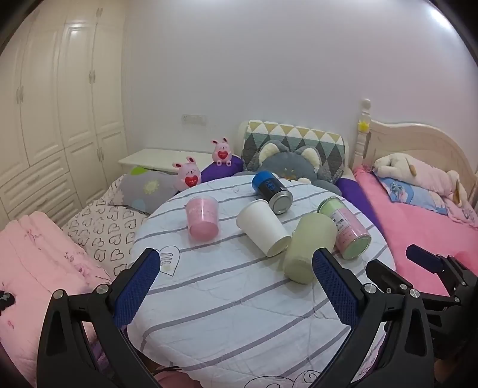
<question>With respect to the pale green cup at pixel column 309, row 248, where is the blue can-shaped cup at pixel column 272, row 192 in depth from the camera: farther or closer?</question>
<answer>farther</answer>
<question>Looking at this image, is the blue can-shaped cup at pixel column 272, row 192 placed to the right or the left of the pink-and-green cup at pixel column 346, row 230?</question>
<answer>left</answer>
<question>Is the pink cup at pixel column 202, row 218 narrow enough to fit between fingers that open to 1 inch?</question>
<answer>No.</answer>
